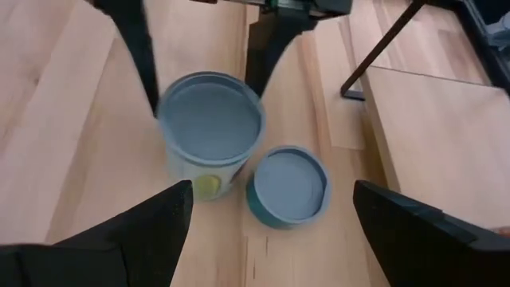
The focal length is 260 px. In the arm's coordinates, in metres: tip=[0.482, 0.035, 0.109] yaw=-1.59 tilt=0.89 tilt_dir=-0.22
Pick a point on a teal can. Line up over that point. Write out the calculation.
Teal can: pixel (288, 183)
Going straight down, the gripper lands at: (232, 235)
Error right in the image ≈ 0.039 m
Error up in the image ≈ 0.038 m
Image right, in the arm's axes = (cos(yaw), sin(yaw)) = (cos(-1.59), sin(-1.59)) = (-0.019, -1.000)
Image up, in the arm's axes = (-sin(yaw), cos(yaw)) = (1.000, -0.019)
Move = error right * image right + error up * image up = 0.039 * (-0.019, -1.000) + 0.038 * (1.000, -0.019) = (0.037, -0.040) m
Goal = tip + move = (0.482, 0.035) + (0.037, -0.040) = (0.519, -0.005) m
Distance to move = sqrt(0.037^2 + (-0.040)^2) = 0.054 m
Already lined up (within 0.02 m)? 0.054 >= 0.02, so no
